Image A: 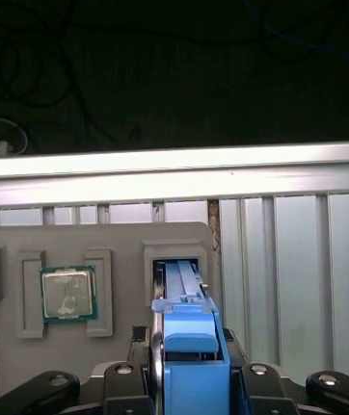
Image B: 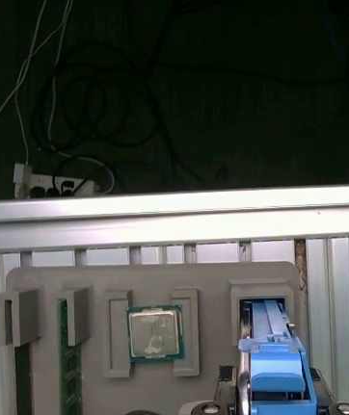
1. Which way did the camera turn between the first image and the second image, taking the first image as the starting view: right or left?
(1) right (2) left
(2)
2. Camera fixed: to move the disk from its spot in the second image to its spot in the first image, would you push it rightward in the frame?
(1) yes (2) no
(2)
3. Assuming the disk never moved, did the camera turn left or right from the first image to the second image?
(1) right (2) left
(2)
